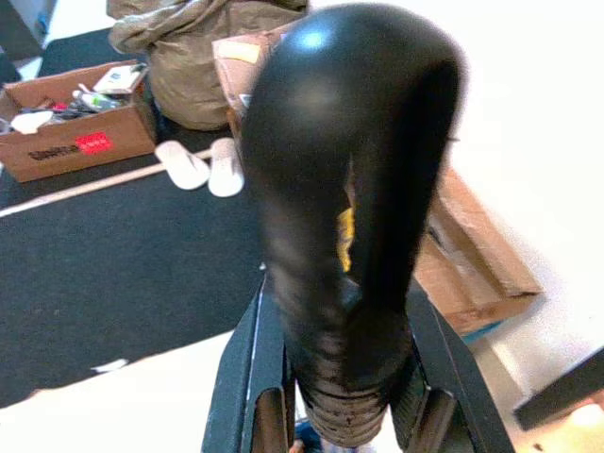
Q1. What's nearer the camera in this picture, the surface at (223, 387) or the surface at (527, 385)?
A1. The surface at (223, 387)

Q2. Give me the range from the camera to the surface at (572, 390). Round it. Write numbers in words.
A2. Fifty-three centimetres

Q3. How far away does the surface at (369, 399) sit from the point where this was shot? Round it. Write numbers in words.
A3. Seven centimetres

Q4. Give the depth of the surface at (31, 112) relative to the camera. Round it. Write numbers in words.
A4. One hundred ten centimetres

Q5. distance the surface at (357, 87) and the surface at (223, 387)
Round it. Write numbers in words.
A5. Five centimetres

